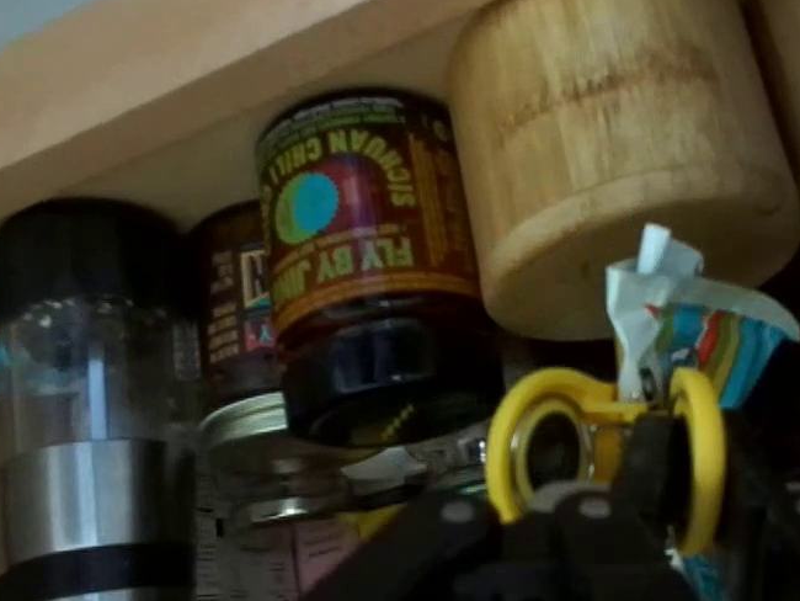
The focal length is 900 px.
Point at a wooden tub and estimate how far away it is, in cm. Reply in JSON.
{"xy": [613, 139], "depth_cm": 21.5}
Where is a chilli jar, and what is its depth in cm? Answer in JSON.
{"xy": [374, 200], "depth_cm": 24.8}
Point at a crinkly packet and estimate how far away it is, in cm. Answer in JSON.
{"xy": [714, 341], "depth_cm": 18.6}
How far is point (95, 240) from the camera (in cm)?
28.0
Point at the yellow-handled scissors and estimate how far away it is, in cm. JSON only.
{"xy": [606, 411], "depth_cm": 17.1}
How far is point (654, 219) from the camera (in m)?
0.22
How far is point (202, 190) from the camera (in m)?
0.29
